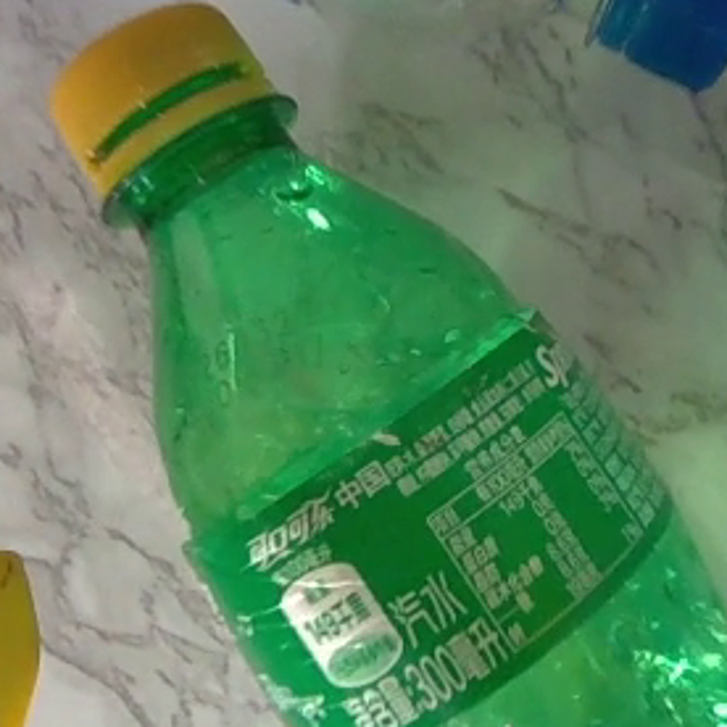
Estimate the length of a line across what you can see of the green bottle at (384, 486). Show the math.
True size ~ 5.3 cm
Edges: (211, 592), (580, 368)
Size in the image = sqrt((580 - 211)**2 + (592 - 368)**2) = 432 px
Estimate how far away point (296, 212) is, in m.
0.14
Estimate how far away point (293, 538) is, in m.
0.12
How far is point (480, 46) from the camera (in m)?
0.18
